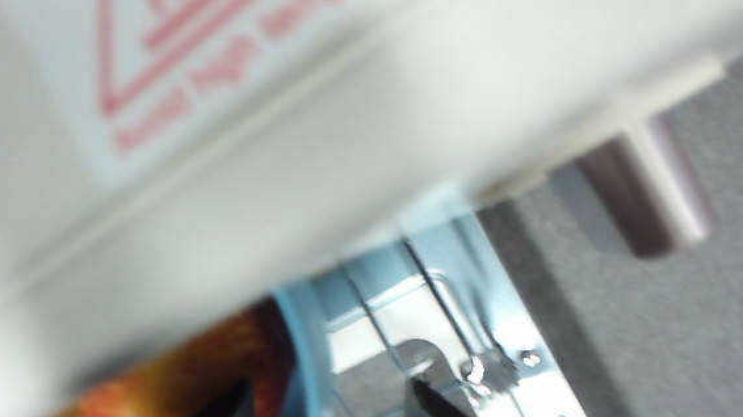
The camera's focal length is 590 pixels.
**Moving sideways at a steady speed, the red-orange apple at pixel x=133, y=408 would exit the picture slowest by heading which way, right or left? Format: JSON**
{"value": "right"}

**To tow the cream-white oven at pixel x=296, y=123 over to the red-orange apple at pixel x=133, y=408, which way should the robot drag it, left or right? Format: JSON**
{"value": "left"}

**If a robot cleared objects in order of distance from the camera, farthest first, would the cream-white oven at pixel x=296, y=123 be cleared before the red-orange apple at pixel x=133, y=408? Format: JSON**
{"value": "no"}

**If the cream-white oven at pixel x=296, y=123 and the red-orange apple at pixel x=133, y=408 were lined up directly in front of the lens without changing how far each is from it, which would be at least partly hidden, the cream-white oven at pixel x=296, y=123 or the red-orange apple at pixel x=133, y=408? Format: JSON**
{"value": "the red-orange apple"}

**Printing this photo line by line beginning at the top, would the cream-white oven at pixel x=296, y=123 start printing later than the red-orange apple at pixel x=133, y=408? Format: JSON**
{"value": "no"}

